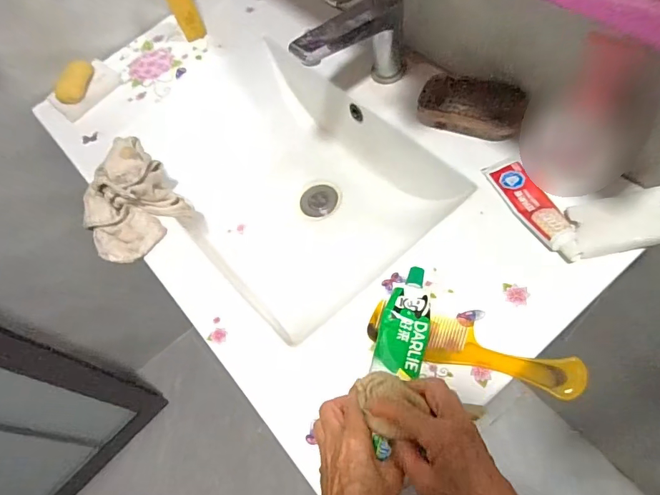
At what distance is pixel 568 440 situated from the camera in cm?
111.8

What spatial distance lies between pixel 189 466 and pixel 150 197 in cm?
95.6

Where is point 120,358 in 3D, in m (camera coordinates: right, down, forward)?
(-0.584, 0.315, 1.270)

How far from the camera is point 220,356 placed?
49.6 centimetres

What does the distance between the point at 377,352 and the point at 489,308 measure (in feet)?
0.410

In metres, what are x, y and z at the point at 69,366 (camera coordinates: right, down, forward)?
(-0.675, 0.314, 1.184)

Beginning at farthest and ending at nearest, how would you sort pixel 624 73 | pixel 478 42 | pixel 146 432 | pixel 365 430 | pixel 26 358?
pixel 146 432 > pixel 26 358 > pixel 478 42 > pixel 624 73 > pixel 365 430

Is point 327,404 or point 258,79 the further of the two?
point 258,79

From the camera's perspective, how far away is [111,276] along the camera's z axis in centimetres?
123.3

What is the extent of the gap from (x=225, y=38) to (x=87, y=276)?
736mm

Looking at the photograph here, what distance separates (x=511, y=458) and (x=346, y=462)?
3.388ft

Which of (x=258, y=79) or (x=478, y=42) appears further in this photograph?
(x=258, y=79)

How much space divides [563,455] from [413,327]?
979mm

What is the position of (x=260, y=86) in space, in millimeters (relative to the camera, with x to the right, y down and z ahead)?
(-110, -255, 768)

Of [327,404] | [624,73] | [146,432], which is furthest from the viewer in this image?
[146,432]

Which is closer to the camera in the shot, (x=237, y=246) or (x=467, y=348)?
(x=467, y=348)

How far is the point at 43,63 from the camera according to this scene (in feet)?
2.690

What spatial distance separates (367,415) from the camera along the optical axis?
38.3 centimetres

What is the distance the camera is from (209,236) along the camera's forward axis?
735 mm

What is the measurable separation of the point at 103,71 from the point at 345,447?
0.726 meters

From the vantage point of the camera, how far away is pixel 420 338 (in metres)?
0.441

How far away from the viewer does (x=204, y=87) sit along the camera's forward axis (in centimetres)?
76.4

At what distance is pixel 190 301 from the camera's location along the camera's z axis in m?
0.540
